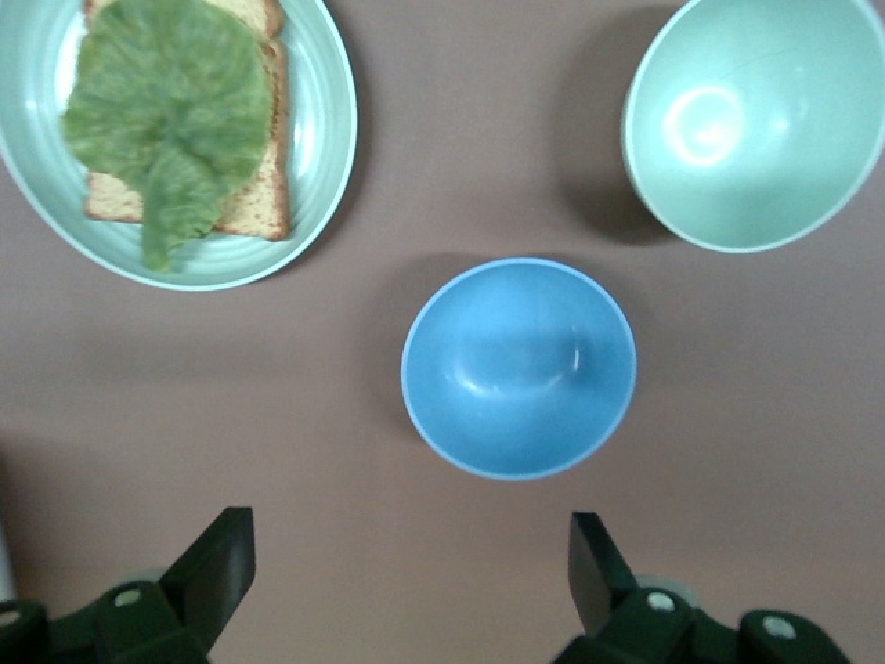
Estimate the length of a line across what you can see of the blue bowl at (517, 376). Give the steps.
Real span ≈ 13.5 cm
Edges: (401, 368), (635, 368)
Span in the image = 635 − 401 = 234 px
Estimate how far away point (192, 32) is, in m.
0.275
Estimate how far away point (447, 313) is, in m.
0.326
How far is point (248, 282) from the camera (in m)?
0.344
